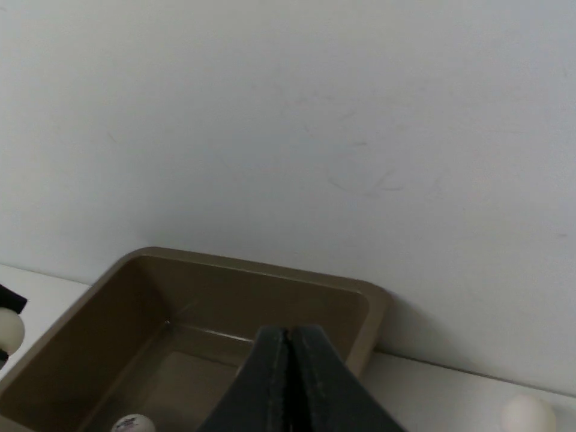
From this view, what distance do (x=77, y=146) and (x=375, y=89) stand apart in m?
0.332

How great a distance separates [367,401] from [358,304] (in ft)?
1.335

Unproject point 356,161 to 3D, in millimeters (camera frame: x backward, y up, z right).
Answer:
(-416, 42, 52)

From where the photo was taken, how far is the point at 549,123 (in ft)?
1.101

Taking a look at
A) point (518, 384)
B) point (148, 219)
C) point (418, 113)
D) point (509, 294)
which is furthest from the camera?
point (148, 219)

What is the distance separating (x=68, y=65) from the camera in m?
0.489

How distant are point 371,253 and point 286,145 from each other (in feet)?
0.392

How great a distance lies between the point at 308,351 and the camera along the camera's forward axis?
0.100 metres

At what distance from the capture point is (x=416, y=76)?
0.354 metres

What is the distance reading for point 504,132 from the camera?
0.351 m

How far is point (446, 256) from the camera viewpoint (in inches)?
17.14

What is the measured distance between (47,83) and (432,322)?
422mm

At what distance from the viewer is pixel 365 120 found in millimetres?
391

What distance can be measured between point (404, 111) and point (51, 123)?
367mm

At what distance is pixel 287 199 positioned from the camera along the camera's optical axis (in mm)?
474

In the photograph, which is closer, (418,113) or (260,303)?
(418,113)

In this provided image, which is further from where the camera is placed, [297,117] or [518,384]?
[518,384]

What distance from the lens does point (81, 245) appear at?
0.677 metres

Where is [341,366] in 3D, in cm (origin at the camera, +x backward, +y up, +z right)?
(-9.5, -2.6, 0.9)

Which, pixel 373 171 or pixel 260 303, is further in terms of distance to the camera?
pixel 260 303

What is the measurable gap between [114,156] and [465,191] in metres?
0.337

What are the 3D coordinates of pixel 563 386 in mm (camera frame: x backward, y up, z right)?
(-466, -144, 232)

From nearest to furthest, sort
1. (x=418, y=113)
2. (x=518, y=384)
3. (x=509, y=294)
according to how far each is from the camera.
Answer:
(x=418, y=113), (x=509, y=294), (x=518, y=384)
